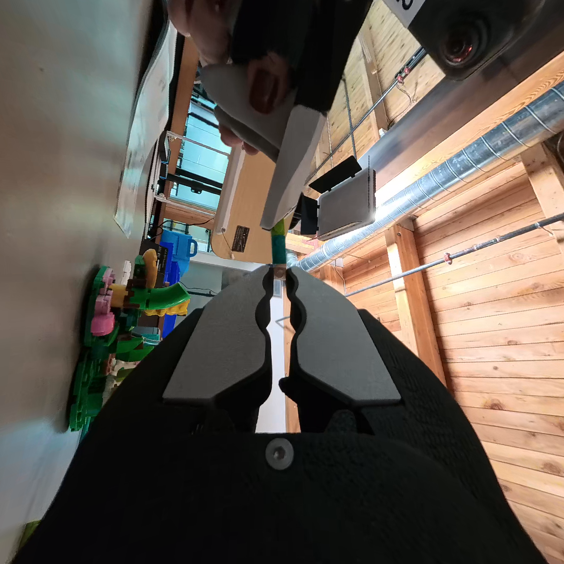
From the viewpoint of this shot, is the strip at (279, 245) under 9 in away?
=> yep
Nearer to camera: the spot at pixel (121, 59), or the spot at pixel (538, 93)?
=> The spot at pixel (121, 59) is the nearer one.
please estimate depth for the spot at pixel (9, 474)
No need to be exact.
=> The spot at pixel (9, 474) sits about 3 in away.
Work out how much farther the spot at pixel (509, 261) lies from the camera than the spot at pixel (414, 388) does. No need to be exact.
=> 81 in more distance.
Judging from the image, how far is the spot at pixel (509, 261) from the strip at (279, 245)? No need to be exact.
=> Around 111 in, point to point.
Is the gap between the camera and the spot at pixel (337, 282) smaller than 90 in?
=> nope
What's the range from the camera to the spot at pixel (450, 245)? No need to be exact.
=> I'd estimate 102 in.
